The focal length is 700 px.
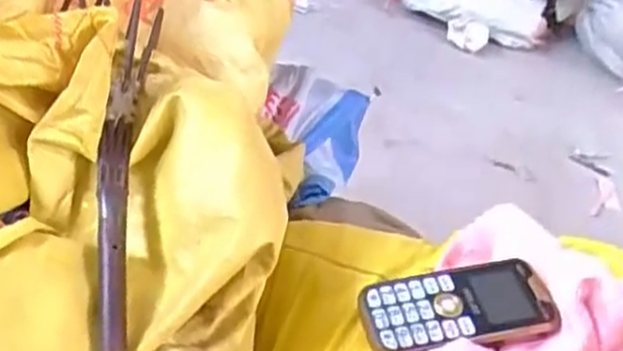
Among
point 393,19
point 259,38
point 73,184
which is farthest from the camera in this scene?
point 393,19

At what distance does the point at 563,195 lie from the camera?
158.3 cm

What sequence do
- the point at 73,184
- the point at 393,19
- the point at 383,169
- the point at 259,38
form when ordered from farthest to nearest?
the point at 393,19 → the point at 383,169 → the point at 259,38 → the point at 73,184

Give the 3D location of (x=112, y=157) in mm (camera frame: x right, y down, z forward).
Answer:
(-135, -12, 468)

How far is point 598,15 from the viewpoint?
217.4 centimetres

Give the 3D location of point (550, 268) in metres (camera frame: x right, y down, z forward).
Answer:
(0.173, 0.068, 0.526)

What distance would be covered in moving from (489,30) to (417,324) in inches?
65.62

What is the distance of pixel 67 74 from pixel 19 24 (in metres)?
0.043

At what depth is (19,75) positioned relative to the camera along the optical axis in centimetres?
44.5

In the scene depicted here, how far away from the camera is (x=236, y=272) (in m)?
0.441

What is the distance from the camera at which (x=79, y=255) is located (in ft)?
1.419

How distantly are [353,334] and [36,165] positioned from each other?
24.8 centimetres

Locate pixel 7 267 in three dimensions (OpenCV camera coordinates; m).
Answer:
(-0.173, 0.052, 0.387)

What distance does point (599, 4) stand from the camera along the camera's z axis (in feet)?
7.061

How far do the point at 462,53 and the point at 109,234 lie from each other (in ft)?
5.229

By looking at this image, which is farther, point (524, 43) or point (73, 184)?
point (524, 43)

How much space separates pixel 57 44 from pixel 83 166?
8.3cm

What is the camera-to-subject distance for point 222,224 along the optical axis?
0.437 meters

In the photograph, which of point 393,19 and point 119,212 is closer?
point 119,212

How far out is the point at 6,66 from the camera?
43.8 cm

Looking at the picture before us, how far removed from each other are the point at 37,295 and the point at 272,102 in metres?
0.427

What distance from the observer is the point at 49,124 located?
1.506ft
